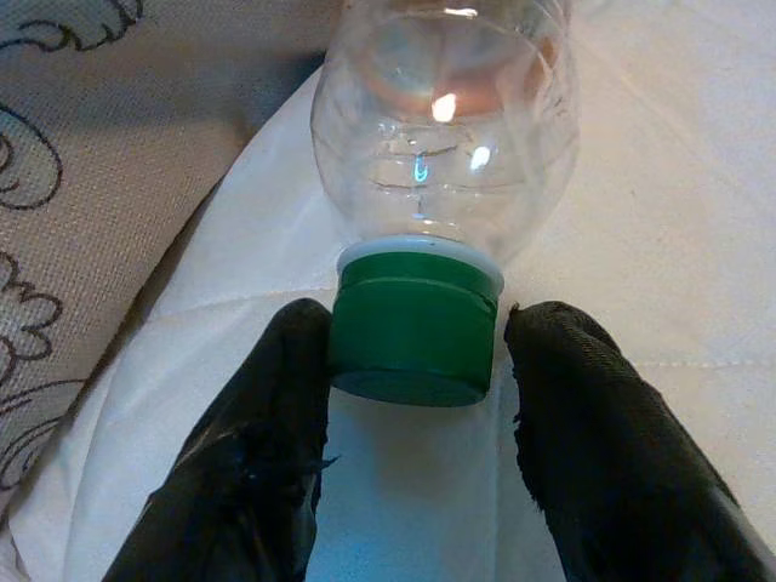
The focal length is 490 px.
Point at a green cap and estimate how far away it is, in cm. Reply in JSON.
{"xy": [416, 334], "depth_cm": 7.9}
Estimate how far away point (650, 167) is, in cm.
11.0
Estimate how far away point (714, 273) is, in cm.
10.1
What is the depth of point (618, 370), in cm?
7.1
